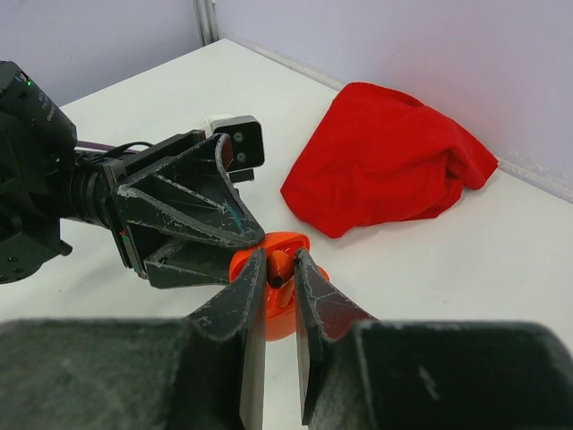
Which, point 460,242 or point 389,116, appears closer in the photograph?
point 460,242

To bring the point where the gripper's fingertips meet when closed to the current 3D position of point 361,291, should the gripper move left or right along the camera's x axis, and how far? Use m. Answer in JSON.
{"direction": "right", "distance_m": 0.082}

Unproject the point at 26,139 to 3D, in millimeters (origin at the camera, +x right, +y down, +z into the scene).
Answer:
(-157, -46, 208)

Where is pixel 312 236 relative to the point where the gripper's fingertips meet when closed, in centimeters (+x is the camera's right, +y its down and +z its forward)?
(3.3, 0.8, 27.2)

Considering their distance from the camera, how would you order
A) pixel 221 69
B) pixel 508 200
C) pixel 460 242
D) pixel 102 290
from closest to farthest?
pixel 102 290 < pixel 460 242 < pixel 508 200 < pixel 221 69

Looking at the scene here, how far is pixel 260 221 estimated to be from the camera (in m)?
0.436

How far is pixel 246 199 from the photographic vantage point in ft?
1.512

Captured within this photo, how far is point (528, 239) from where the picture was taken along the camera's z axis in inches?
16.53

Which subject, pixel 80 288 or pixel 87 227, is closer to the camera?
pixel 80 288

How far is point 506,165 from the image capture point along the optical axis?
492 millimetres

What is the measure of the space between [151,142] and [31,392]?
1.809 feet

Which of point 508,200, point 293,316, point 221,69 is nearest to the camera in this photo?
point 293,316

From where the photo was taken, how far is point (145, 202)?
0.179m

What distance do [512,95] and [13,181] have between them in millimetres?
528

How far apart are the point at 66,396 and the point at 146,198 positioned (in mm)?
160

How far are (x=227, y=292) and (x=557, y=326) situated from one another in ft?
1.305

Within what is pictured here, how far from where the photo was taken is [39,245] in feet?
0.823

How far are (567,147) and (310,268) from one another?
1.557ft

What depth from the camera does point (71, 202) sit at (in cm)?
24.3

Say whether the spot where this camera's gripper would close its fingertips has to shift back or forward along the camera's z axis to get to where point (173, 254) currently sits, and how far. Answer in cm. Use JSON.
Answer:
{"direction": "forward", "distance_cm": 5.0}

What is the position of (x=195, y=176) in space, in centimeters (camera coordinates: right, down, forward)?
(-5.8, -2.6, 22.5)

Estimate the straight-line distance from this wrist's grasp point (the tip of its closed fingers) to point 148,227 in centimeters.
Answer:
9.1

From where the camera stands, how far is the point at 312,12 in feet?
1.900

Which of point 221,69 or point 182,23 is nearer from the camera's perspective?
point 221,69

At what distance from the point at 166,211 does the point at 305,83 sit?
533 mm

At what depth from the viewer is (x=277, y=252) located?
0.155m

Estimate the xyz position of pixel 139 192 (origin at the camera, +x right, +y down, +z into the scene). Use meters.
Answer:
(-0.076, -0.012, 0.180)
